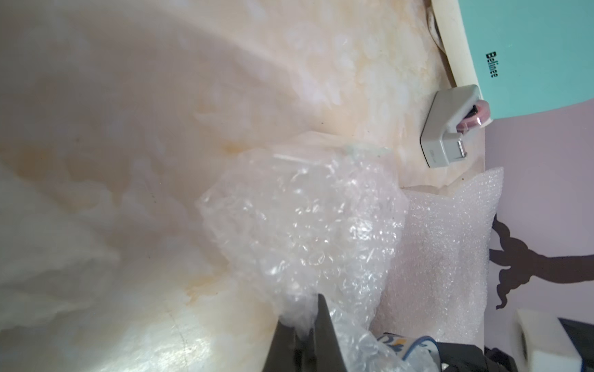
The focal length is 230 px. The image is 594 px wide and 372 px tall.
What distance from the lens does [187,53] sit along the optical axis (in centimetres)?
11.5

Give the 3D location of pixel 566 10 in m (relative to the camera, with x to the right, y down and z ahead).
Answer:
(0.304, -0.185, 0.253)

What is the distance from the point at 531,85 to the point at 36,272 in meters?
0.528

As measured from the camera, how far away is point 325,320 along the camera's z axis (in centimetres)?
7.8

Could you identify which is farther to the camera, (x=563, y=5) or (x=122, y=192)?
(x=563, y=5)

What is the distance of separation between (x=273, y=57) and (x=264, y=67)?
1.0 cm

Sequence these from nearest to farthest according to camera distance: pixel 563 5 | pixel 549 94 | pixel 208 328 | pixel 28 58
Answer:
pixel 28 58
pixel 208 328
pixel 563 5
pixel 549 94

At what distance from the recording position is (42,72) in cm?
8.3

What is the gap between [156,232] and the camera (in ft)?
0.350

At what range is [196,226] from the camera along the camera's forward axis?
0.387 feet

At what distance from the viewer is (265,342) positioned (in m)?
0.146

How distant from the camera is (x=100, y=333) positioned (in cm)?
9.4

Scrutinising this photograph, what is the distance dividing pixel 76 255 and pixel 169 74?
8.2 cm

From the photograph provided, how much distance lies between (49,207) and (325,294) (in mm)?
149

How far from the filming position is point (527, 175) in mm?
525

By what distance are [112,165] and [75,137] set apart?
0.015m

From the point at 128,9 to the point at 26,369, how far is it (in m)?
0.134

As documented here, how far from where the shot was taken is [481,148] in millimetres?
532

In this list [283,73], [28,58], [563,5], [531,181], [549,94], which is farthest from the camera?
[531,181]

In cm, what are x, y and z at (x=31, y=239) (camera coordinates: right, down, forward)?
(-9.4, 1.8, 8.2)

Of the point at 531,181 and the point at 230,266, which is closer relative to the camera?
the point at 230,266

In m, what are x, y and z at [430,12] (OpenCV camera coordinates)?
(0.183, -0.222, 0.309)

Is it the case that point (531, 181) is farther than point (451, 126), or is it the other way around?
point (531, 181)
